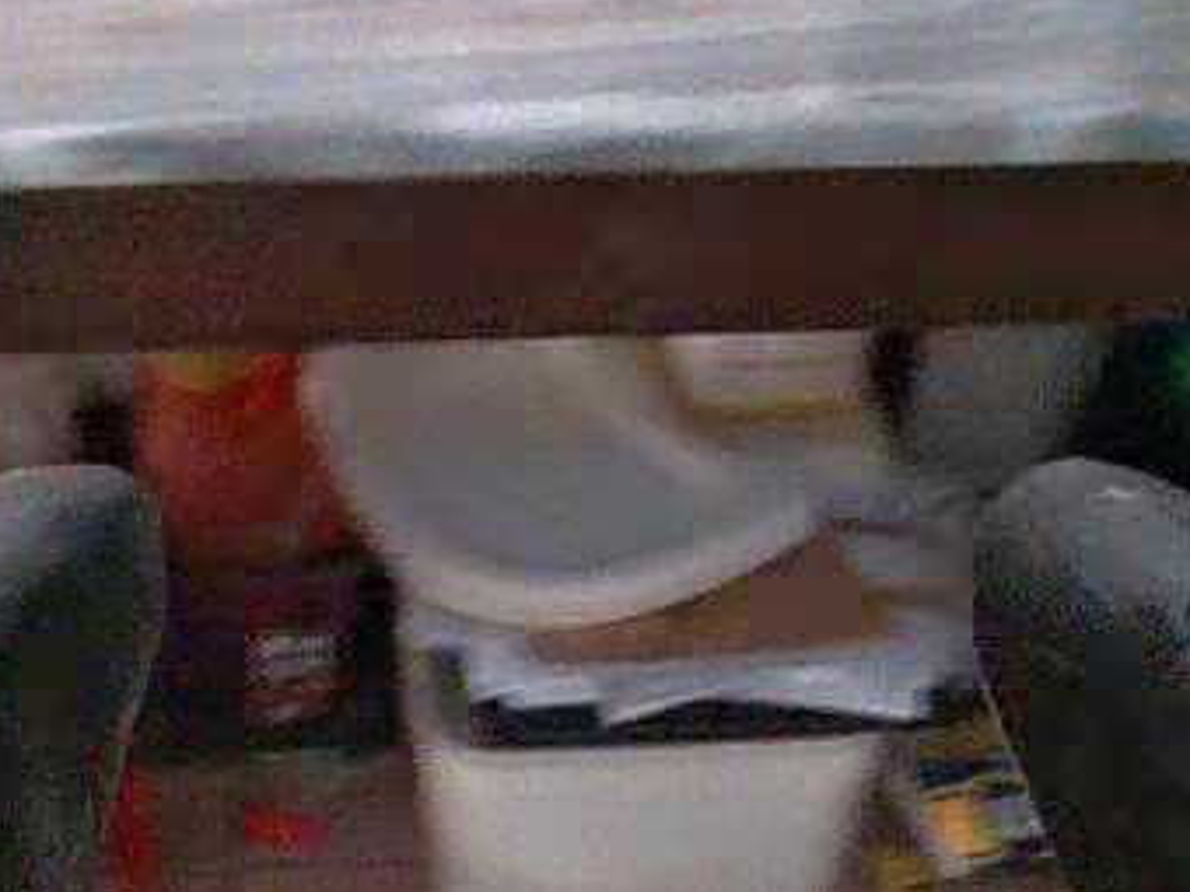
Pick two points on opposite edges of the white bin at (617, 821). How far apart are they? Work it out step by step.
Real size: about 30.0 cm
Edges: (422, 788), (843, 861)
Apparent size = sqrt((843 - 422)^2 + (861 - 788)^2) = 427 px
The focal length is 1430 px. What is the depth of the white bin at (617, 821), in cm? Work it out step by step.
Distance = focal length * real size / apparent size = 1430 * 30.0 / 427 = 100.5 cm
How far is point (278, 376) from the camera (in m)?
1.061
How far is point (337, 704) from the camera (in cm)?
116.7
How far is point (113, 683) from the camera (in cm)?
9.1
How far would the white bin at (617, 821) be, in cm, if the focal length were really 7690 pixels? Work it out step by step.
Distance = focal length * real size / apparent size = 7690 * 30.0 / 427 = 540.3 cm
